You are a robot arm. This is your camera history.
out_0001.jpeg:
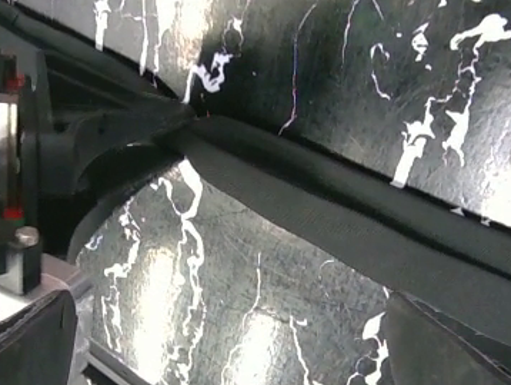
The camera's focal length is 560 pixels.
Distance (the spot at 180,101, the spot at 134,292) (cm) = 14.4
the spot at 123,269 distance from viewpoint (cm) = 37.4
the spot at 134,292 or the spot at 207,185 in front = spot at 207,185
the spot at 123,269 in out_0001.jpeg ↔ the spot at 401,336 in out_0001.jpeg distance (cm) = 27.0
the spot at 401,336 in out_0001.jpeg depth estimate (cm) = 13.5
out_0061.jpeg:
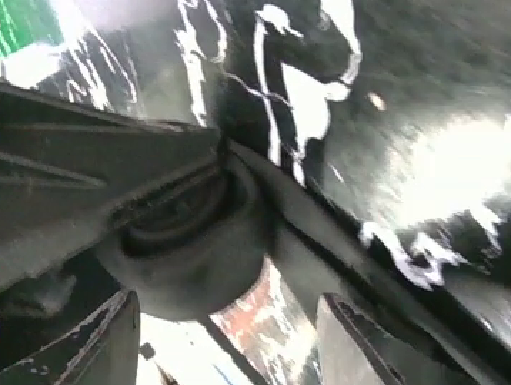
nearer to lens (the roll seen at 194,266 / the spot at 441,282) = spot at 441,282
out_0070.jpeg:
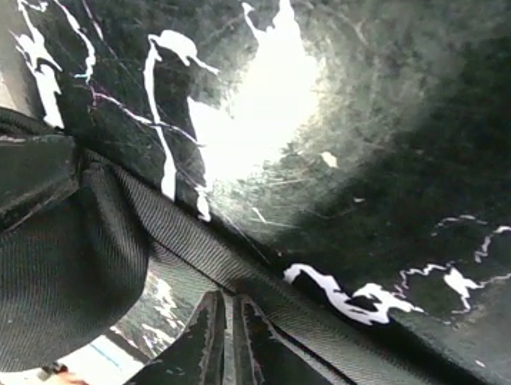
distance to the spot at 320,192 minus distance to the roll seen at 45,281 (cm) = -3.8
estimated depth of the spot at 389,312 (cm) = 10.8
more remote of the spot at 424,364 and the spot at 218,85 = spot at 424,364
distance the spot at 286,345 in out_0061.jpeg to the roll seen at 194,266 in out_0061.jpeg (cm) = 11.1
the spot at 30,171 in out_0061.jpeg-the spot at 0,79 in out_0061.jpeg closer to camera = spot at 30,171 in out_0061.jpeg
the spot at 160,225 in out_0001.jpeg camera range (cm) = 34.0
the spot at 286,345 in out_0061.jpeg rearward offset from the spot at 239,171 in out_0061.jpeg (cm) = 8.9
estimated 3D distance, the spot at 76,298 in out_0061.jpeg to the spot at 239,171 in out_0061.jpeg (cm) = 7.1
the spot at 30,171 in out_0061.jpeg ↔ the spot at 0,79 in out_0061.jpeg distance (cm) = 40.1
